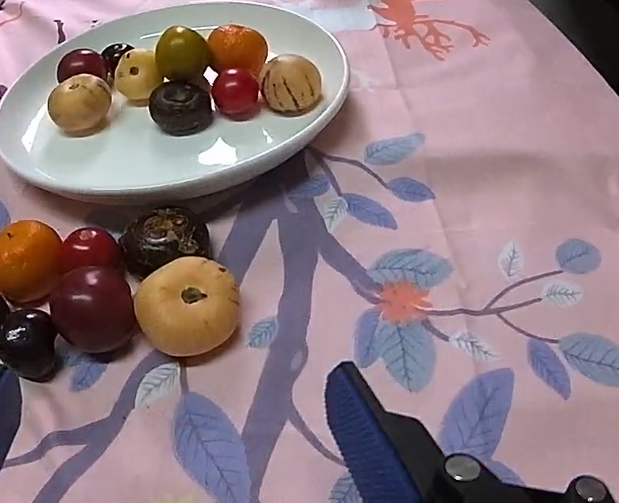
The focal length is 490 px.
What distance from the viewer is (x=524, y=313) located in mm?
221

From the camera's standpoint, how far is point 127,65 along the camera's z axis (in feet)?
1.025

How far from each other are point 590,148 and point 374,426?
294 millimetres

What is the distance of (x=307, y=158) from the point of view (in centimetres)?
29.7

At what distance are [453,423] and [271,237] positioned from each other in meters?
0.133

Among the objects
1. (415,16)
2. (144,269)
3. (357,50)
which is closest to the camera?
(144,269)

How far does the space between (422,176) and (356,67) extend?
0.130m

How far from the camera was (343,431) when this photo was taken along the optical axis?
10.9cm

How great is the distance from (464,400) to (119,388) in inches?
5.93

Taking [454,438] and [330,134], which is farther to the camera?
[330,134]

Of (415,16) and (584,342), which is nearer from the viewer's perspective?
(584,342)

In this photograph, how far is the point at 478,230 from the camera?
0.846ft

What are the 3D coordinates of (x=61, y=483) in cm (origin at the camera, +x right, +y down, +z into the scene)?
(-9.5, 9.7, 16.4)

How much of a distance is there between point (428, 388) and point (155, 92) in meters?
0.250

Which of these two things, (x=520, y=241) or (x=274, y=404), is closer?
(x=274, y=404)

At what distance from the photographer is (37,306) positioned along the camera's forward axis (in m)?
0.223

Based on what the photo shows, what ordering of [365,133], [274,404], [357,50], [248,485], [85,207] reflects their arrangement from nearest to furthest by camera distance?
[248,485] < [274,404] < [85,207] < [365,133] < [357,50]

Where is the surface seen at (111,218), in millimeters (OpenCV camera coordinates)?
(-114, -20, 267)

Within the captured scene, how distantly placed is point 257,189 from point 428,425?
0.530 ft

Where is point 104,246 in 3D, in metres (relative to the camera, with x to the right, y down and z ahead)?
(-0.099, -0.002, 0.222)

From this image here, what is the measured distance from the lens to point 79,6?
19.82 inches

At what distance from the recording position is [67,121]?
0.298 m

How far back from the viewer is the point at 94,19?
18.29 inches
